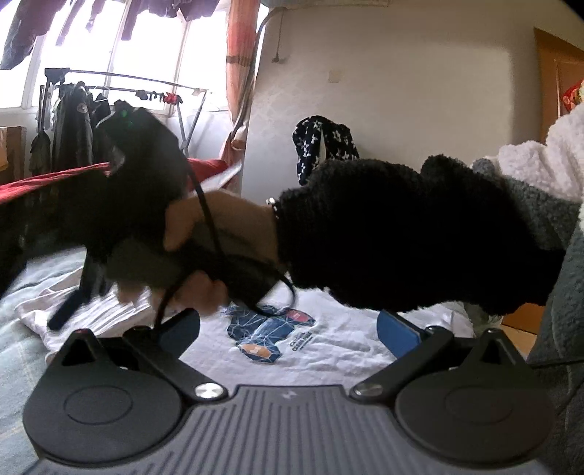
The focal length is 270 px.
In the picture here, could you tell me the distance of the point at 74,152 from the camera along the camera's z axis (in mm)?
999

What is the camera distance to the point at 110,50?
61.18 inches

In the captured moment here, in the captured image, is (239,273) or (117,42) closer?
(239,273)

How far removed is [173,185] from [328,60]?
1.816 meters

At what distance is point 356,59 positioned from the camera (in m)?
1.398

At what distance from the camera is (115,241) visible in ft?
0.437

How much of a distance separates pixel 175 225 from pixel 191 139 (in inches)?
98.89

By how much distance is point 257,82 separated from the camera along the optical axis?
5.769 feet

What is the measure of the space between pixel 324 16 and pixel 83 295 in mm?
2113

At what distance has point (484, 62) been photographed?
3.339 feet

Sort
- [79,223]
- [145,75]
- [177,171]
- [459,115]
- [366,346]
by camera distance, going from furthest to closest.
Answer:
[145,75] > [459,115] > [366,346] > [177,171] > [79,223]

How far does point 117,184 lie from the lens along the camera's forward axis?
0.130 metres

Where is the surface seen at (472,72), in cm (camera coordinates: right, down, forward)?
(108.6, -103.2, 108.2)

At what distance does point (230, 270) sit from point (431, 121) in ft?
5.230

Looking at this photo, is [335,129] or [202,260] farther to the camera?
[335,129]

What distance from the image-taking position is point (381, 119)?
142.4 cm

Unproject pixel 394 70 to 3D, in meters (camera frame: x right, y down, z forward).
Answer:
(0.639, -1.069, 1.308)
